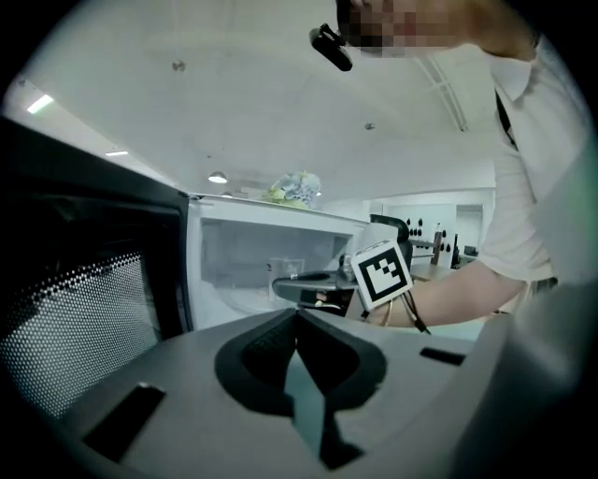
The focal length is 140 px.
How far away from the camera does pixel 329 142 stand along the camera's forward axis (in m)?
3.346

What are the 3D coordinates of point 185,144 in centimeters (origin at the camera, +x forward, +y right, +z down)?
(286.6, -316.7, -262.9)

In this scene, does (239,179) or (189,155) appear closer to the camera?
(189,155)

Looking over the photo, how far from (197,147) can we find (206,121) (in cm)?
116.7

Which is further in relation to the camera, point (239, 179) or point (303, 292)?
point (239, 179)

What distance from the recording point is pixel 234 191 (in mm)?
5843

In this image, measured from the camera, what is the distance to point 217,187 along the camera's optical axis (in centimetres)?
558.2

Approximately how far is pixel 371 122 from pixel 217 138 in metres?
3.856

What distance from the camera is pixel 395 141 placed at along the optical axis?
106.62 inches

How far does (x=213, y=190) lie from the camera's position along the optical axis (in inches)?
220.80

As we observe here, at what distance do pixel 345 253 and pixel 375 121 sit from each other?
141.70 inches

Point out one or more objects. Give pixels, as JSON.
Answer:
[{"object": "cup", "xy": [285, 273]}]

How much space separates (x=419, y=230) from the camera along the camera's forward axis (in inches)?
152.14

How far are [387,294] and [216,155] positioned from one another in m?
5.275

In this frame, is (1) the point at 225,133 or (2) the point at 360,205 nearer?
(1) the point at 225,133

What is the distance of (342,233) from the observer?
0.882ft

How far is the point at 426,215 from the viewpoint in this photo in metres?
3.599

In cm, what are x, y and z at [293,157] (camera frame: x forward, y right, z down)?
(420.1, -15.5, -261.9)
